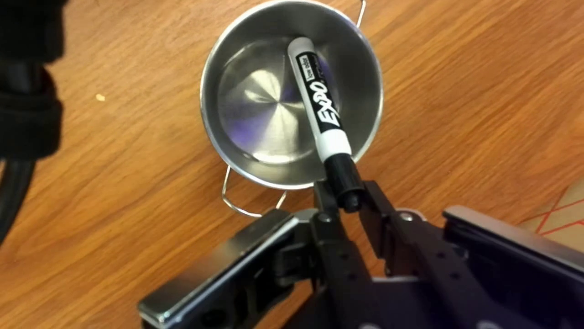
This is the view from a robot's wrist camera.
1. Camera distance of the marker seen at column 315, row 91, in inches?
About 7.1 in from the camera.
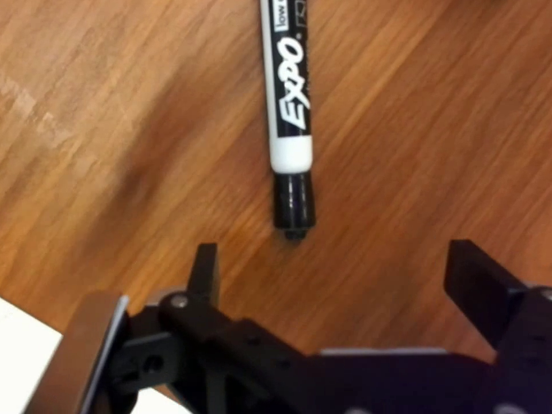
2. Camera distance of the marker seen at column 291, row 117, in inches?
About 6.5 in from the camera.
